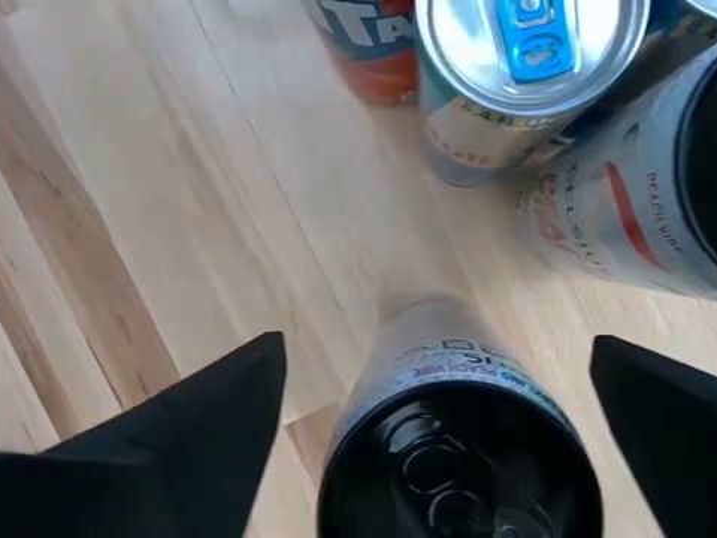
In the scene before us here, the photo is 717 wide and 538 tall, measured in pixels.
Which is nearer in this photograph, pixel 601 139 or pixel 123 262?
pixel 601 139

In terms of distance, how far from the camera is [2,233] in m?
0.318

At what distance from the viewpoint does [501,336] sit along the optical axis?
241 millimetres

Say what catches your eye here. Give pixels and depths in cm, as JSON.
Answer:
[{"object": "white can", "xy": [457, 447], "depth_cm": 9.3}]

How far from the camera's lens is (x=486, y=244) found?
0.240 meters

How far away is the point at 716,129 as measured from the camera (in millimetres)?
83

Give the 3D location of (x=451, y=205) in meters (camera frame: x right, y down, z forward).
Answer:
(0.048, -0.032, 0.240)

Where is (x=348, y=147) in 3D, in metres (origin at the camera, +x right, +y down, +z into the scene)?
(-0.004, -0.061, 0.244)

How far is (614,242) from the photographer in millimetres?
114

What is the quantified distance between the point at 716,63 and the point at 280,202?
0.243 meters

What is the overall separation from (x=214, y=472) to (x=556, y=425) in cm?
6.1

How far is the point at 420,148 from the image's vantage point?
240 mm

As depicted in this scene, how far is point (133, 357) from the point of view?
312 millimetres

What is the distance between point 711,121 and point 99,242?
1.049ft

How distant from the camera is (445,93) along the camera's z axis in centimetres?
11.6

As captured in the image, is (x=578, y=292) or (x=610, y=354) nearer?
(x=610, y=354)

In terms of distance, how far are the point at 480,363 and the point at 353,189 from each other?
0.159 m

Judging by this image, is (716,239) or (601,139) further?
(601,139)
